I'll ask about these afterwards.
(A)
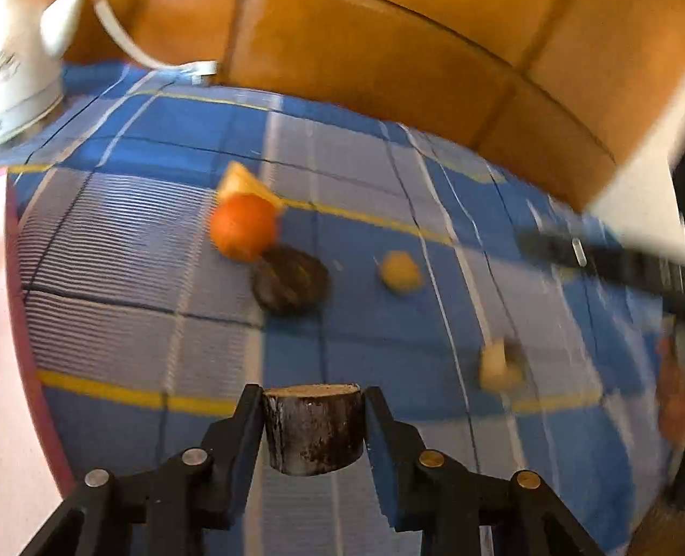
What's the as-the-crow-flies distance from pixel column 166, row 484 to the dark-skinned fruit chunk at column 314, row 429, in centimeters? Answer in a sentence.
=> The Euclidean distance from pixel column 166, row 484 to the dark-skinned fruit chunk at column 314, row 429 measures 4.5 centimetres.
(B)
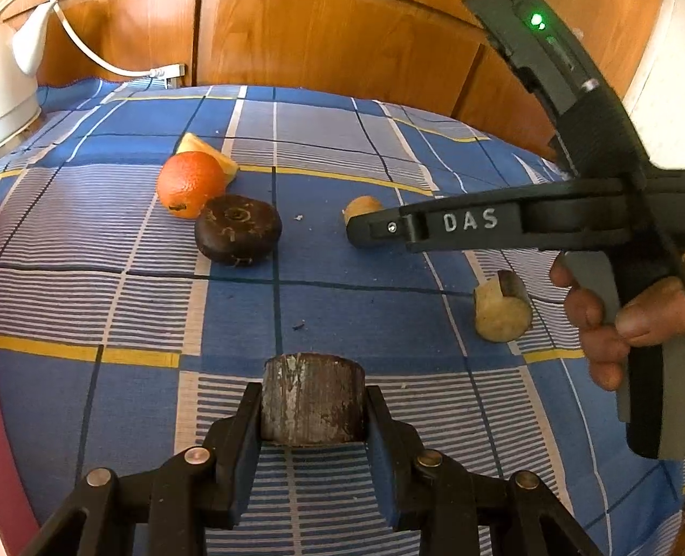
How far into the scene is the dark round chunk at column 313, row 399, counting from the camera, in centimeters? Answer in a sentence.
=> The dark round chunk at column 313, row 399 has a depth from the camera of 9.1 centimetres.
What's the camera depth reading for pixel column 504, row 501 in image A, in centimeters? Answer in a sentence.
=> From where the picture was taken, pixel column 504, row 501 in image A is about 6.0 centimetres away.
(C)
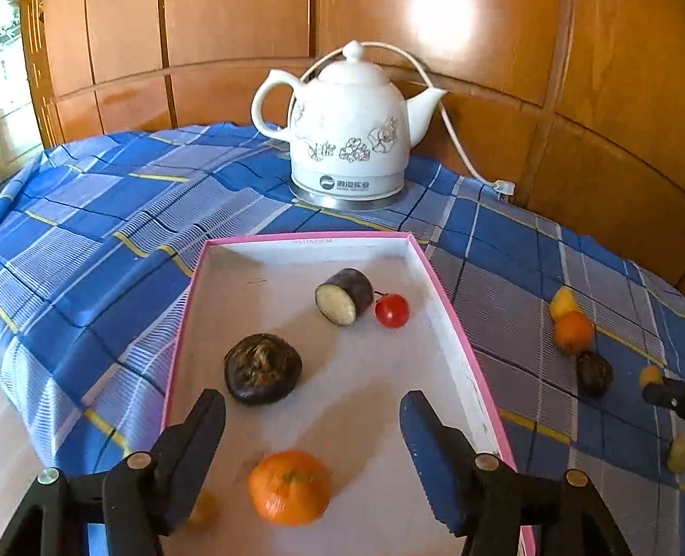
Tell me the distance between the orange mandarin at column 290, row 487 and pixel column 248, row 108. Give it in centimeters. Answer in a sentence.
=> distance from the orange mandarin at column 290, row 487 to pixel column 248, row 108 is roughly 65.8 centimetres
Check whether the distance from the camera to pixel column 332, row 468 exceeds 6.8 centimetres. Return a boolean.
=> True
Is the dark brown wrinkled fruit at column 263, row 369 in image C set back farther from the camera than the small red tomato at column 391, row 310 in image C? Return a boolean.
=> False
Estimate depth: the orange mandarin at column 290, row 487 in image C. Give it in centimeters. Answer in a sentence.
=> The scene depth at the orange mandarin at column 290, row 487 in image C is 12.5 centimetres.
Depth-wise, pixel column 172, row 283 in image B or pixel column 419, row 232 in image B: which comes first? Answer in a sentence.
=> Weighing pixel column 172, row 283 in image B against pixel column 419, row 232 in image B for camera distance, the nearer is pixel column 419, row 232 in image B.
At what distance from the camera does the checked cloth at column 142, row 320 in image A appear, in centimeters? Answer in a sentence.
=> From the lens, the checked cloth at column 142, row 320 in image A is about 14.3 centimetres away.
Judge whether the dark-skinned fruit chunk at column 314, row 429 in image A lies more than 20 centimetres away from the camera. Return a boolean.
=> False
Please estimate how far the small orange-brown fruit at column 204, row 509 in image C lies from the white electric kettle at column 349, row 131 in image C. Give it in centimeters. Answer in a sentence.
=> The actual distance between the small orange-brown fruit at column 204, row 509 in image C and the white electric kettle at column 349, row 131 in image C is close to 34.9 centimetres.
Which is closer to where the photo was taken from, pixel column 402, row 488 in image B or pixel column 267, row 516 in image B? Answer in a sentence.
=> Between pixel column 402, row 488 in image B and pixel column 267, row 516 in image B, the one closer to the camera is pixel column 402, row 488 in image B.
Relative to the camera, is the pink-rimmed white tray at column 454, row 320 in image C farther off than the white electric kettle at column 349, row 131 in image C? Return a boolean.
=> False
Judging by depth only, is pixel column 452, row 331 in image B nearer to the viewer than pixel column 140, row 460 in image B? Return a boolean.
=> False
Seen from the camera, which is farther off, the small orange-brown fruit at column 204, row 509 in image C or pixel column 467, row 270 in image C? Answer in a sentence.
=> For the small orange-brown fruit at column 204, row 509 in image C versus pixel column 467, row 270 in image C, the deeper object is pixel column 467, row 270 in image C.
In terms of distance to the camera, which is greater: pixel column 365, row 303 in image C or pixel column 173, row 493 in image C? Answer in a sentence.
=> Between pixel column 173, row 493 in image C and pixel column 365, row 303 in image C, the one that lies farther from the camera is pixel column 365, row 303 in image C.
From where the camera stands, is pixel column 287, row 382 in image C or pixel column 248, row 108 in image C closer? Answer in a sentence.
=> From the camera's viewpoint, the closer of pixel column 287, row 382 in image C and pixel column 248, row 108 in image C is pixel column 287, row 382 in image C.
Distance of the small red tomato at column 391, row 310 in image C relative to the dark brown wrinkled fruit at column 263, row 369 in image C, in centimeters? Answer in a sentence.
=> The direct distance between the dark brown wrinkled fruit at column 263, row 369 in image C and the small red tomato at column 391, row 310 in image C works out to 10.3 centimetres.
